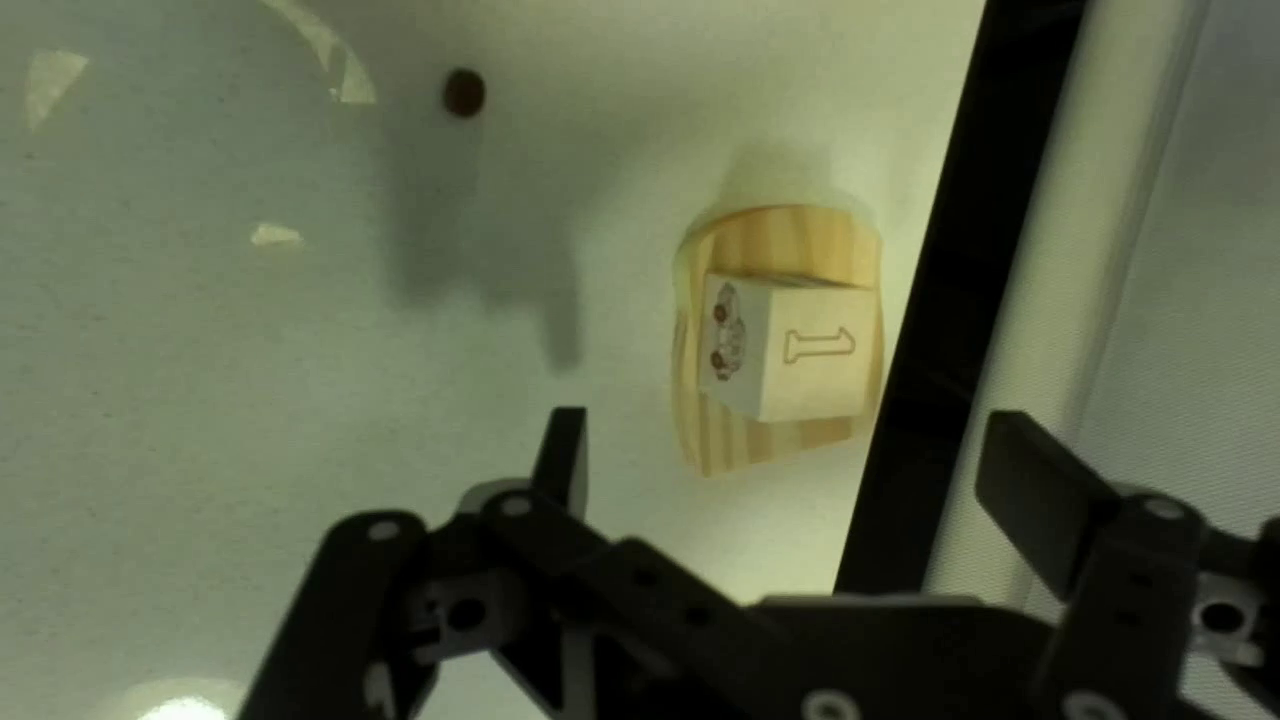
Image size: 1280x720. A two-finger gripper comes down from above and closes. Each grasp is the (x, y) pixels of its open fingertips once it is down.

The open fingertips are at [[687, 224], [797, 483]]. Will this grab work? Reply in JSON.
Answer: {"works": true}

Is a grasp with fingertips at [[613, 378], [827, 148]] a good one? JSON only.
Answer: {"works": false, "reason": "slips"}

